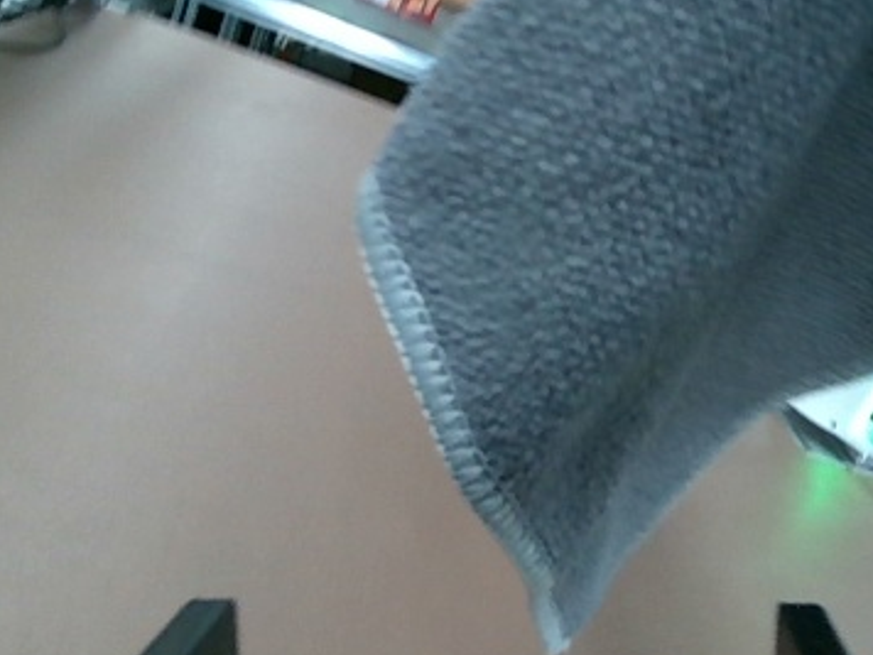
What's the distance from the claw tips to the towel at x=758, y=109, in centimeters?
9.8
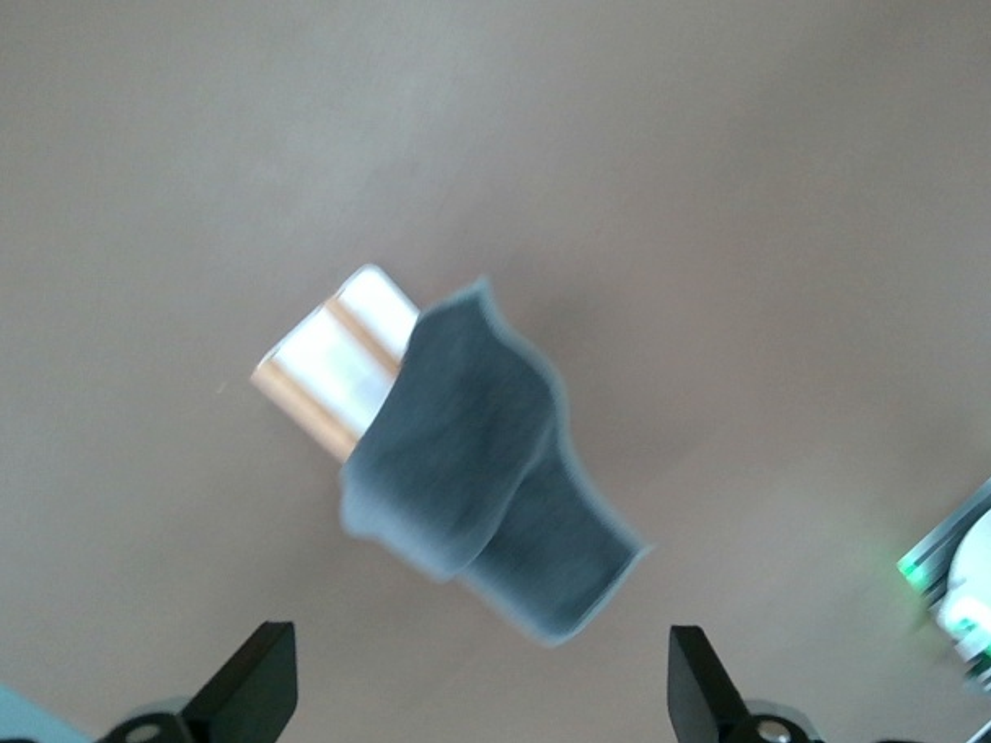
What's the distance from the claw tips to the rack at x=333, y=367, in centimeters?
31.3
